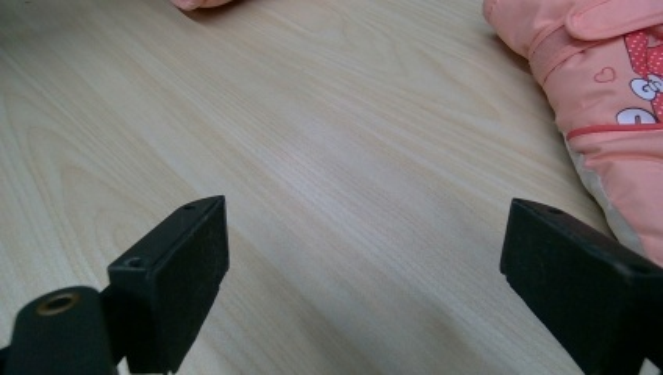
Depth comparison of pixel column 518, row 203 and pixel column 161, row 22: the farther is pixel column 161, row 22.
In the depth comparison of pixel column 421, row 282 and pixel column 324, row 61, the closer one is pixel column 421, row 282.
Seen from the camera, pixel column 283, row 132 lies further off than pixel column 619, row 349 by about 11.4 centimetres.
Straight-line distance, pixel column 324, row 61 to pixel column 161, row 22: 12.5 centimetres.
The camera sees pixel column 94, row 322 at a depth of 5.3 centimetres.
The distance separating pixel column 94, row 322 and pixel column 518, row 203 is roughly 9.4 centimetres.
